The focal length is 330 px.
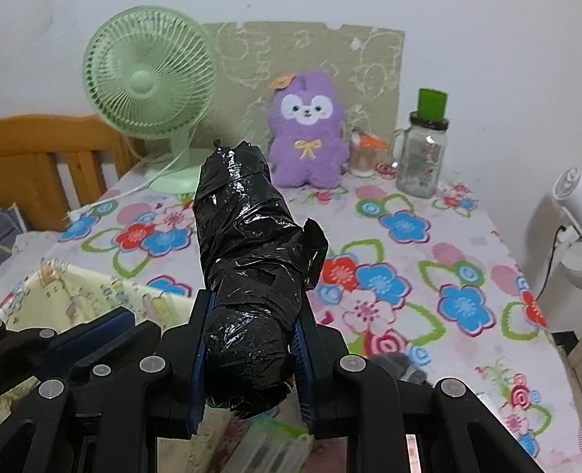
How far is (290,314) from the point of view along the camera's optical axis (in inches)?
3.84

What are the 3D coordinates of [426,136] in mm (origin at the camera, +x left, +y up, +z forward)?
(-231, 162, 509)

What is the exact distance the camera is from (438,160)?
528 millimetres

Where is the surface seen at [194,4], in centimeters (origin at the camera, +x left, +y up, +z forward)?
(17.5, 45.0, 51.4)

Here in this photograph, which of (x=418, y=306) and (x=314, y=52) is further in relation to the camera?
(x=314, y=52)

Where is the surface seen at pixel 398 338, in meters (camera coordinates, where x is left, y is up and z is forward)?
(-0.113, -0.106, 0.325)

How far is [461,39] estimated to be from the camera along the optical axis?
0.51 meters

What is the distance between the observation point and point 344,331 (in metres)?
0.33

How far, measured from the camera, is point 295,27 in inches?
21.29

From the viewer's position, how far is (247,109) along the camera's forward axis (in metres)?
0.64

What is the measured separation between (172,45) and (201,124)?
0.28 meters

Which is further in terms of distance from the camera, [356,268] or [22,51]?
[22,51]

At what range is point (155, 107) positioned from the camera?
43.2 centimetres

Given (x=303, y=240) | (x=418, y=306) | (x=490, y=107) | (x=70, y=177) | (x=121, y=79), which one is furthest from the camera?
(x=70, y=177)

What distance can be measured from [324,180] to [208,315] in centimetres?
49.0

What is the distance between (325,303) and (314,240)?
0.26 metres

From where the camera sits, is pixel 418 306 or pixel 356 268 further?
pixel 356 268

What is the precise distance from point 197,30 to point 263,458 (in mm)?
488

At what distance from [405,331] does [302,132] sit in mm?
363

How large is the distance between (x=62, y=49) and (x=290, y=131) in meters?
0.58

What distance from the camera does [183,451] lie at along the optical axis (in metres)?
0.15

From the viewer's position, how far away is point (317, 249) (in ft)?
0.37

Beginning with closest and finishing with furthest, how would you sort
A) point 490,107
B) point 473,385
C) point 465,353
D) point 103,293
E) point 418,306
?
point 103,293
point 473,385
point 465,353
point 418,306
point 490,107
